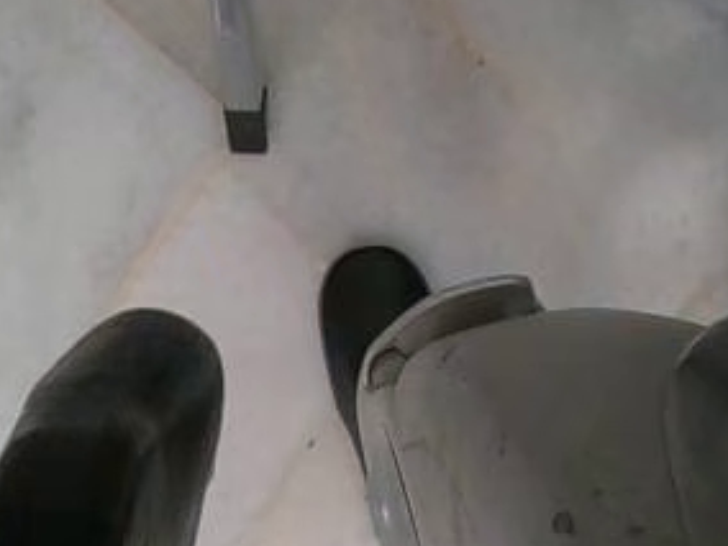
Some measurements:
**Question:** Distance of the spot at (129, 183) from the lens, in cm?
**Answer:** 61.4 cm

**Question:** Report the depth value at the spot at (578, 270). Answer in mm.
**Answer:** 627 mm

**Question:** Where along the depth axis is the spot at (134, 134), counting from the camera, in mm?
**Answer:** 613 mm

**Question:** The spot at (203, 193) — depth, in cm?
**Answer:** 61.6 cm

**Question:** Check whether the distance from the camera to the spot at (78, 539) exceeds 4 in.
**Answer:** no

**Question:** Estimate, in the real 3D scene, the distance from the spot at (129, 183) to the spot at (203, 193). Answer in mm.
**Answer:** 44 mm

